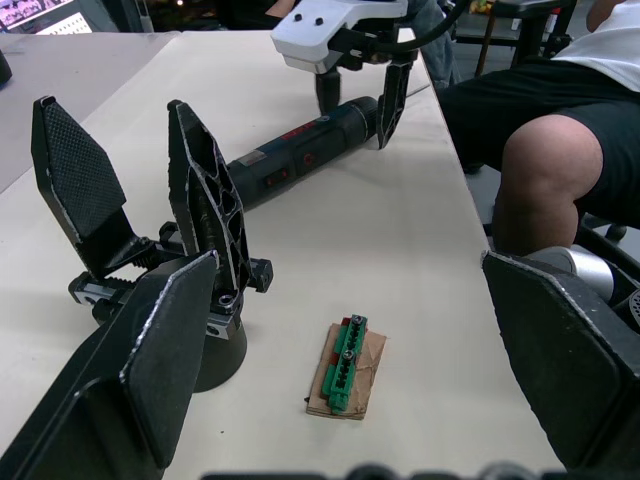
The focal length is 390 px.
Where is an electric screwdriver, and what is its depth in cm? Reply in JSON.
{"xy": [276, 164], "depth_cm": 28.9}
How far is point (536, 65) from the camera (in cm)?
90.9
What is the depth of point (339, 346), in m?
0.199
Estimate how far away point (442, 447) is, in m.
0.168
